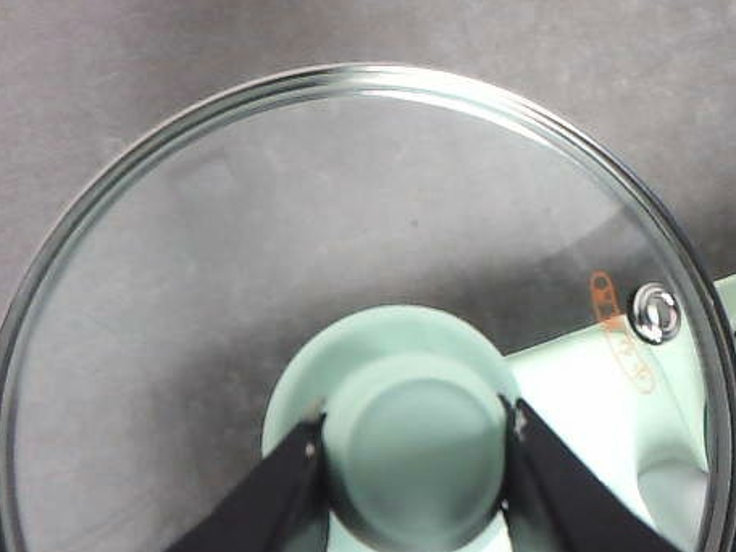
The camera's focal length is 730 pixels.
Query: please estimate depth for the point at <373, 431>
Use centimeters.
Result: Around 10.9 cm.
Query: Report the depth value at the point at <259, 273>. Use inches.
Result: Around 15.3 in.
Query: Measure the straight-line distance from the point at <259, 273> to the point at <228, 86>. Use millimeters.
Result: Around 109 mm.
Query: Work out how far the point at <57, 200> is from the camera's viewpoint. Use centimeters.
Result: Around 39.3 cm.
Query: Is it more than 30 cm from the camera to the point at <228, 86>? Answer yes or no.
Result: Yes.
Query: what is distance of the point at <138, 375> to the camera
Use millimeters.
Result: Around 379 mm.
